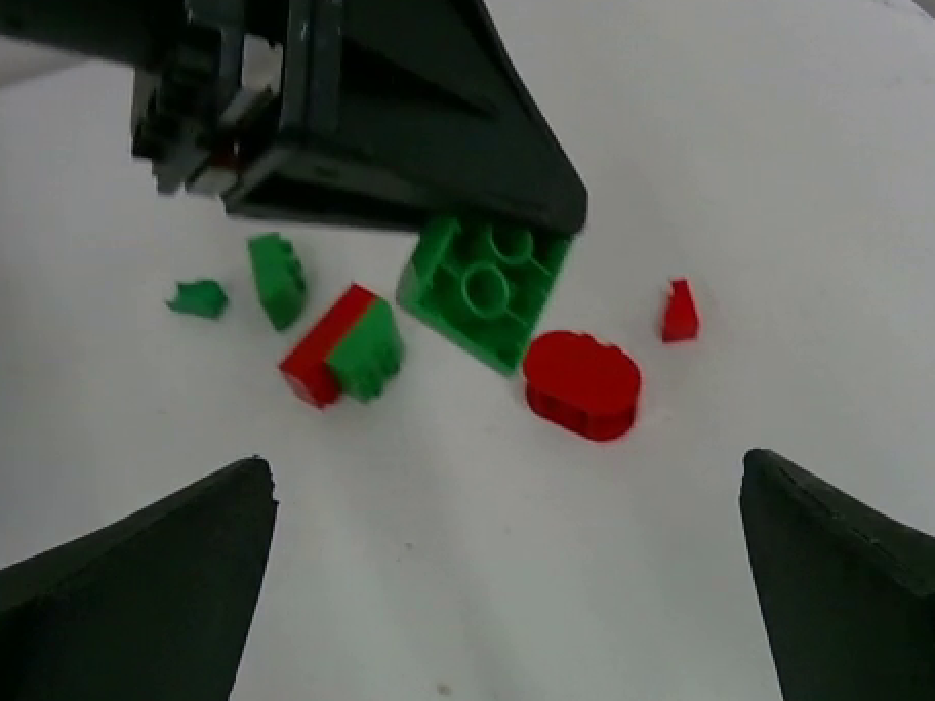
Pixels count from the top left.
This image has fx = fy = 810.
If the gripper travels 28 cm the way it's pointing, do its fingertips stop short of the point level with the red-and-green lego at (351, 353)? True or false? false
Depth relative to the camera, the tiny green lego at (478, 279) vs the red-and-green lego at (351, 353): closer or farther? closer
In this photo, is the gripper on the right or the left side of the red-and-green lego at (351, 353)? right
